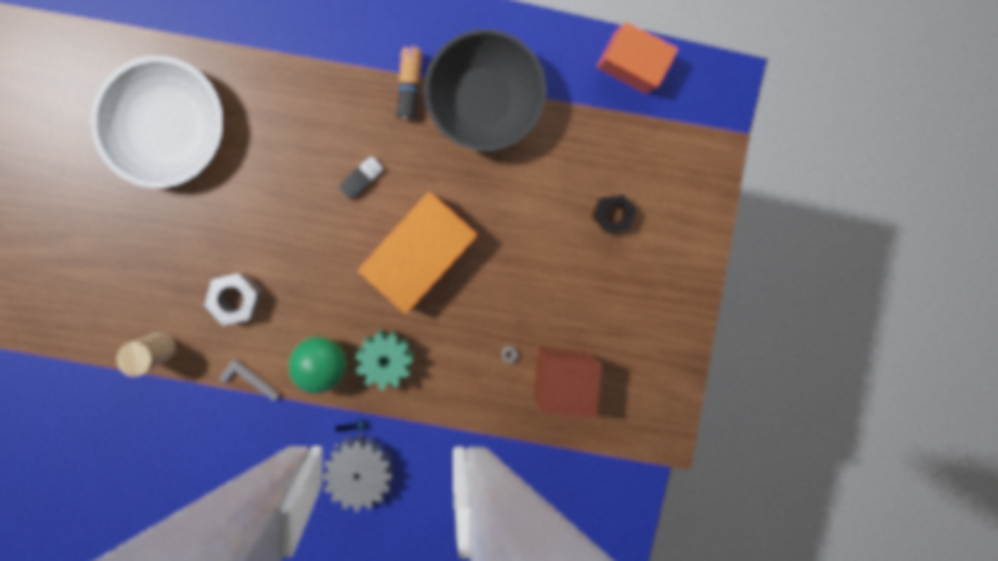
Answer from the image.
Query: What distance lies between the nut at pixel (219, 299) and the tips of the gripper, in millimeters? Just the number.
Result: 341
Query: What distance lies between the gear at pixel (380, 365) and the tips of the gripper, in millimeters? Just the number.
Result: 305
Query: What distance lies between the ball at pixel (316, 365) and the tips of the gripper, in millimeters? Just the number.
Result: 290
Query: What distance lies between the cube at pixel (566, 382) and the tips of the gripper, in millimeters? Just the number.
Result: 302
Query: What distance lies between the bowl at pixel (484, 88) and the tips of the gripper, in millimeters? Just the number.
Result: 351
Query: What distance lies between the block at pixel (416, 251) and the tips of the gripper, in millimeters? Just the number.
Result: 291
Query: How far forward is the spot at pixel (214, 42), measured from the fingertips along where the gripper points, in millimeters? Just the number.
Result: 321
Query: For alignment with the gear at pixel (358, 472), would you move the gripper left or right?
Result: left
